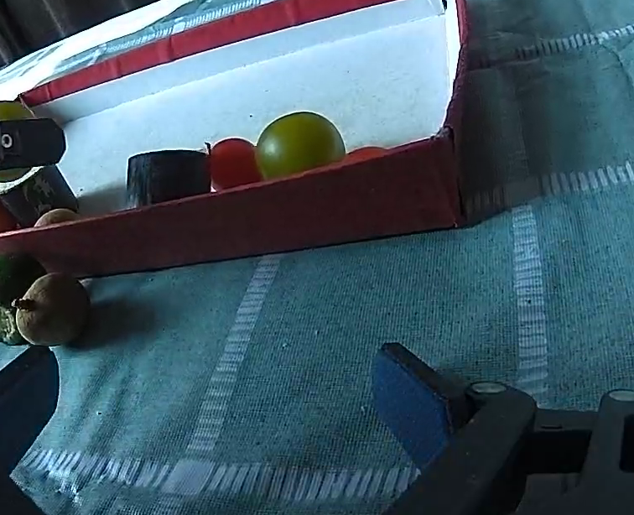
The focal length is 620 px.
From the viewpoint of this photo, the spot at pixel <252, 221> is 21.4 cm away.
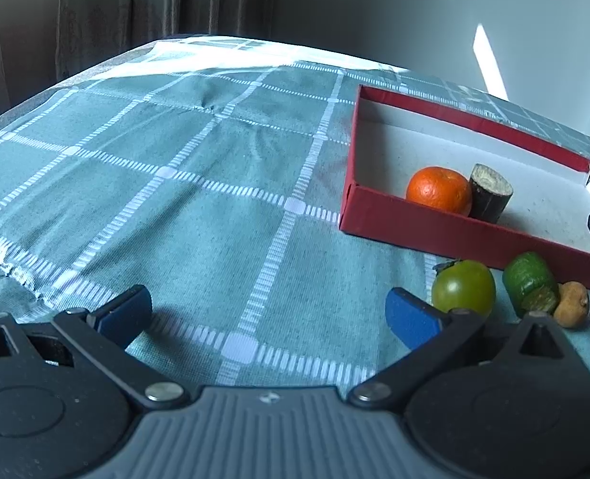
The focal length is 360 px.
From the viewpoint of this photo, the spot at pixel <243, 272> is 17.4 cm away.
